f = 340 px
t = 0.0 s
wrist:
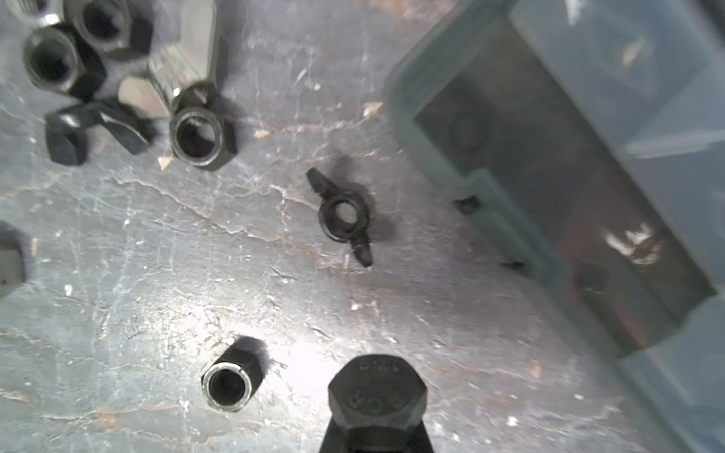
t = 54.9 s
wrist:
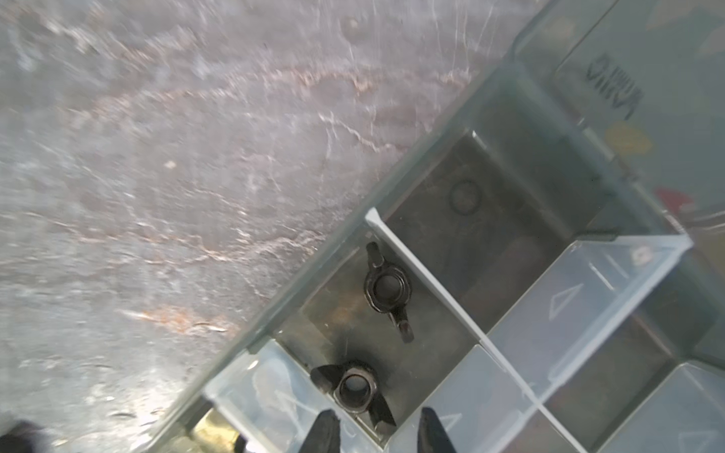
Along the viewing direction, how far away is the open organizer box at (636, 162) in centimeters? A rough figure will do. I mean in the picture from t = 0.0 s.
Approximately 13 centimetres.

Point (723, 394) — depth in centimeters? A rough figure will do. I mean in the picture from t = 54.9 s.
It's about 12 centimetres away.

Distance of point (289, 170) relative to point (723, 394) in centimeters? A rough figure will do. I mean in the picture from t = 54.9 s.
approx 20 centimetres

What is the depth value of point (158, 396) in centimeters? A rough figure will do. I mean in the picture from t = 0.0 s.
Depth: 15 centimetres.

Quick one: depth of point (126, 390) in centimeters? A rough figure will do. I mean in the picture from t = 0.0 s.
The camera is 15 centimetres from point (126, 390).

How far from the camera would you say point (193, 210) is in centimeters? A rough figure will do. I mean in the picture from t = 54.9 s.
16 centimetres from the camera.

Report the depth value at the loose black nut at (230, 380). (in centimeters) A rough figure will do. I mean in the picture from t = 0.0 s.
Around 15 centimetres.

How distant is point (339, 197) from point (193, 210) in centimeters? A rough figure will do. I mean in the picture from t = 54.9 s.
roughly 7 centimetres

